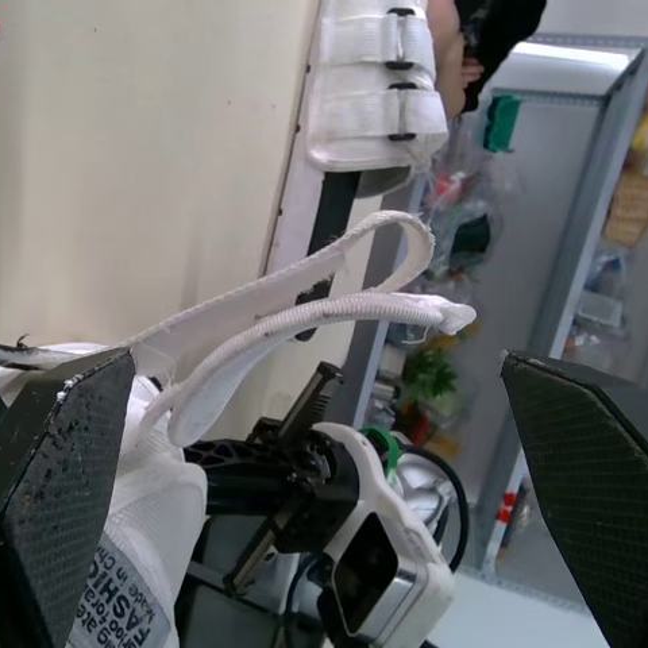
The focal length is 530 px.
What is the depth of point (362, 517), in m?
0.239
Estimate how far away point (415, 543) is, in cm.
22.6
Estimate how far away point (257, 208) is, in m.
0.297
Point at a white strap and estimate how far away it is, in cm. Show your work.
Pixel: (382, 114)
Opposite edges: (326, 117), (443, 109)
Size in pixels = sqrt((443 - 326)^2 + (117 - 109)^2) = 117 px
Physical size: about 6.5 cm
Depth = focal length * physical size / size in pixels = 530 * 6.5 / 117 = 29.4 cm
